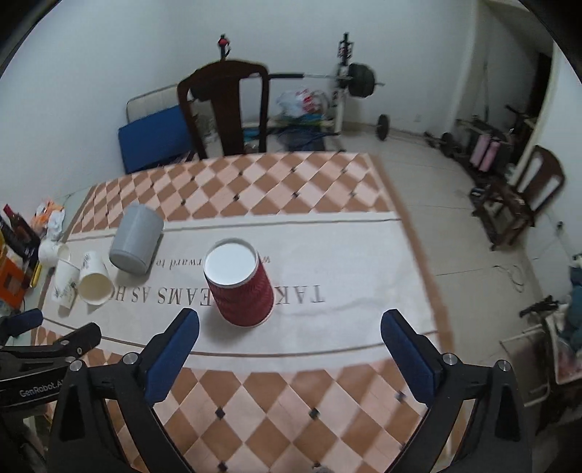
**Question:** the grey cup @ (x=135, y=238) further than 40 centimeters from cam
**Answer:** nope

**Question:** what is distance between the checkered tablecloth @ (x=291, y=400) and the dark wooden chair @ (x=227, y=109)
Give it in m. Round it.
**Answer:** The distance is about 0.92 meters.

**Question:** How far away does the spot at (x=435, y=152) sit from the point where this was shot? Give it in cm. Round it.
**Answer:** Its depth is about 184 centimeters.

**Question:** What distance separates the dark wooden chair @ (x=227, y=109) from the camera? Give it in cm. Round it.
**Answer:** It's roughly 74 centimeters from the lens.

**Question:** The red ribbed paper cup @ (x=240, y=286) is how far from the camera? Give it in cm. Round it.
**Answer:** It's about 20 centimeters away.

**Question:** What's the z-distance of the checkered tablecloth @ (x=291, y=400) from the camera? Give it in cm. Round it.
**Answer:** I'd estimate 21 centimeters.

